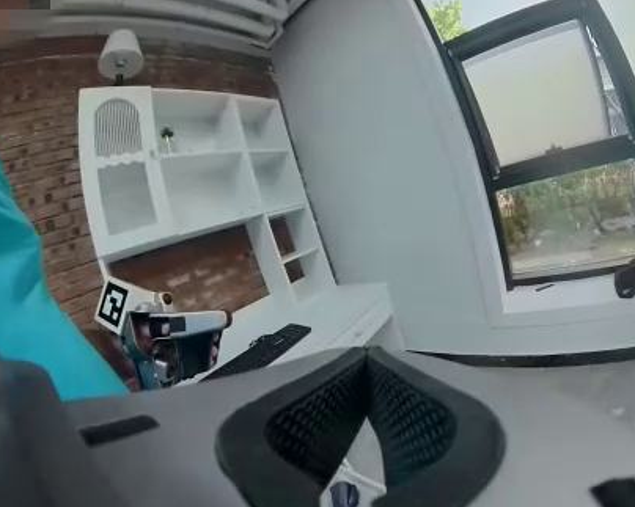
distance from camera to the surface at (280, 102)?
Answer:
Maybe 168.1 centimetres.
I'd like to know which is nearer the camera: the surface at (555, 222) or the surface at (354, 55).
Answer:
Closer: the surface at (555, 222)
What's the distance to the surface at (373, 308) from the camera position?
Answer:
104.0 centimetres from the camera.
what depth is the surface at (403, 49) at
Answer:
Somewhere near 93.3 centimetres.
